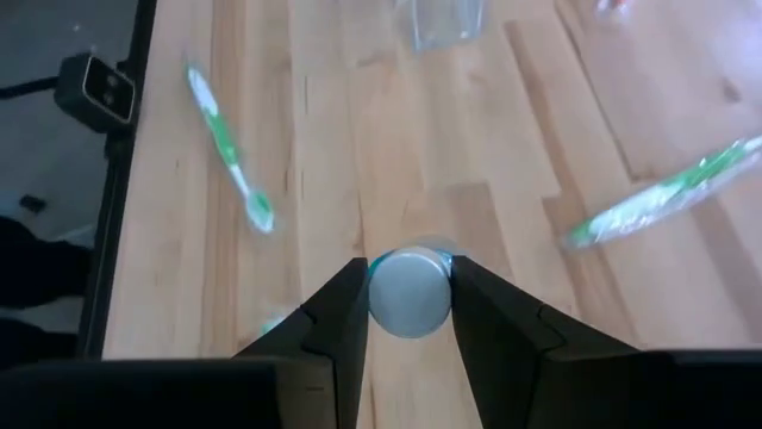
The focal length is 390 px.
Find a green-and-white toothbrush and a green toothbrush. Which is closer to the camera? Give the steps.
Green-and-white toothbrush: pixel (260, 213), depth ≈ 27.2 cm
Green toothbrush: pixel (692, 185), depth ≈ 23.4 cm
Depths: 23.4 < 27.2
Closer: green toothbrush
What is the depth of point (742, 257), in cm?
21.9
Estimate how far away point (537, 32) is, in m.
0.302
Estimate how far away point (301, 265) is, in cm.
26.1
